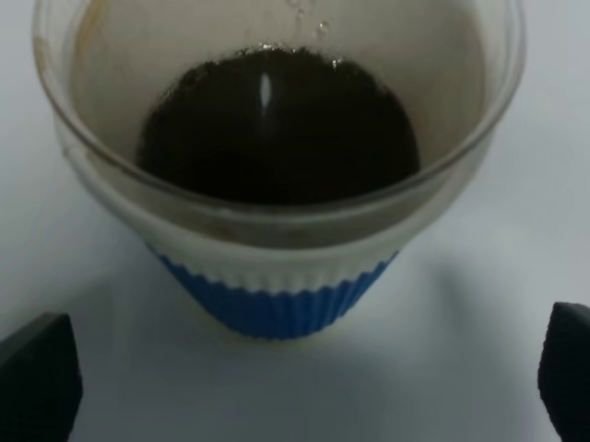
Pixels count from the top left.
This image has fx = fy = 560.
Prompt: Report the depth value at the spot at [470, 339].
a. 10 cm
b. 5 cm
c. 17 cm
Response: c.

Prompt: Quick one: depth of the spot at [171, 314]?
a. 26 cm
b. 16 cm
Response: b.

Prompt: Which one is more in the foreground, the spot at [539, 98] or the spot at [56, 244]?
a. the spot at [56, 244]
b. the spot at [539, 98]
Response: a.

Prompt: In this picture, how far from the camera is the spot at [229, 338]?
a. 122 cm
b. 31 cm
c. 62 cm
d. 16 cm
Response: d.

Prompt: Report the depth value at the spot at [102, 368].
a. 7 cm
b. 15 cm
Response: b.

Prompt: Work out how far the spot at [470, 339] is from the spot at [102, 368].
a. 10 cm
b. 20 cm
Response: a.

